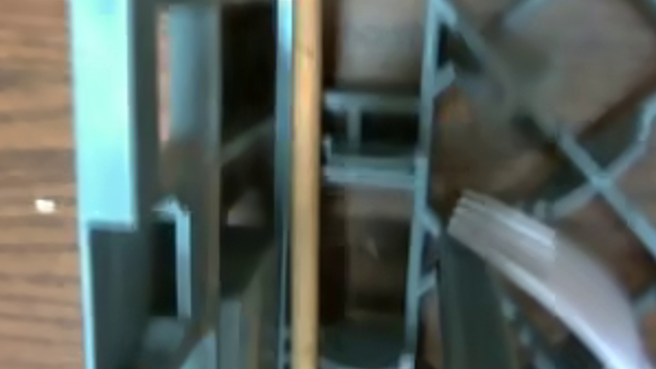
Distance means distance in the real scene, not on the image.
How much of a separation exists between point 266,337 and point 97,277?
0.07 metres

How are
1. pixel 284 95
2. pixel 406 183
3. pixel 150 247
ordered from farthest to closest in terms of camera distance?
pixel 406 183, pixel 284 95, pixel 150 247

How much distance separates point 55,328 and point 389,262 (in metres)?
0.11

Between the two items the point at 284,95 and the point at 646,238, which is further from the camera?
the point at 646,238

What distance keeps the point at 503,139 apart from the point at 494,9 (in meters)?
0.03

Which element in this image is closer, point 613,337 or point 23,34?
point 613,337

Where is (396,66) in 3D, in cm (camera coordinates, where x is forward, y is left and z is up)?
(19.1, -1.8, 3.2)

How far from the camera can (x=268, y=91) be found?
0.585 feet

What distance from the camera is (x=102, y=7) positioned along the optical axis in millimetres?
94

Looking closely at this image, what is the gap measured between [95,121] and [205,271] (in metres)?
0.04

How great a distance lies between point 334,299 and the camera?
0.21 m

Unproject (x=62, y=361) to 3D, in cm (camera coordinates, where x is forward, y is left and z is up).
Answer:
(22.9, 8.7, -5.8)

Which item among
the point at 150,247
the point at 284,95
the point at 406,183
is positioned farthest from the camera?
the point at 406,183

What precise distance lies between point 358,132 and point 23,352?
135 mm

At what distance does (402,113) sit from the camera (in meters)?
0.19

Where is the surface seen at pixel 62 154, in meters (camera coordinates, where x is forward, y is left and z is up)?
(0.211, 0.081, 0.009)

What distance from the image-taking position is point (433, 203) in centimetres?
19.9

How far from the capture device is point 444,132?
0.20m

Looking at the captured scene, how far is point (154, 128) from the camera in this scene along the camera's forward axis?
0.344 feet

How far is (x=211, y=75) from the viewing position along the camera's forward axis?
13.1 centimetres

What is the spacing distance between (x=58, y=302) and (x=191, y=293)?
0.12 meters

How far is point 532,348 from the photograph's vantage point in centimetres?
18.8
